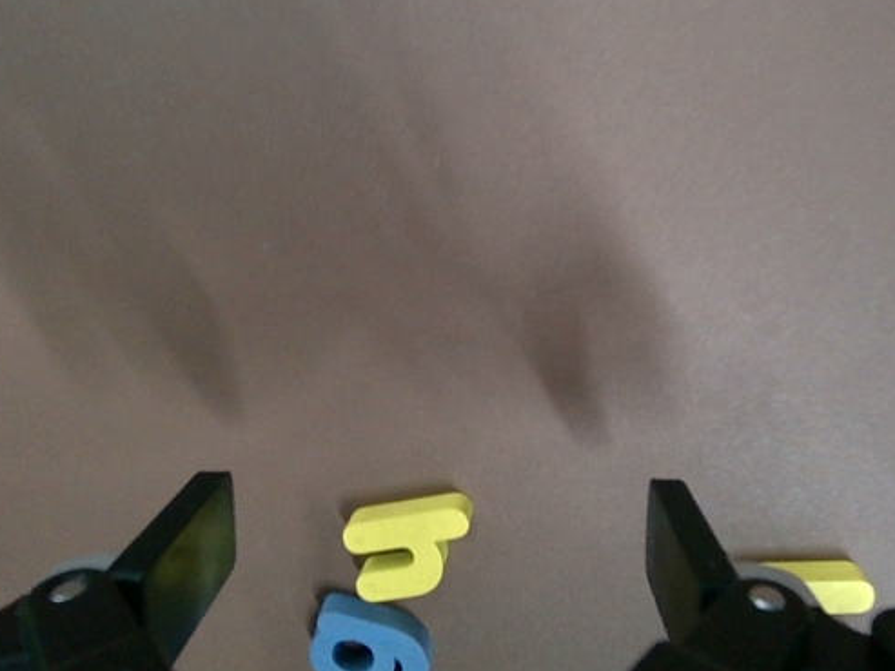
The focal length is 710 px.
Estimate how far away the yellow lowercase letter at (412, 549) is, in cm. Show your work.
Physical span ≈ 2.5 cm
Edge pixels: (403, 499), (420, 595)
Apparent span = √((420 − 403)² + (595 − 499)²) = 97 px
Depth = focal length × physical span ÷ apparent span = 710 × 2.5 ÷ 97 = 18.3 cm
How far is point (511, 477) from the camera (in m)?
0.184
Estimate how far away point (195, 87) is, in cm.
17.1
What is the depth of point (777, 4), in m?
0.159
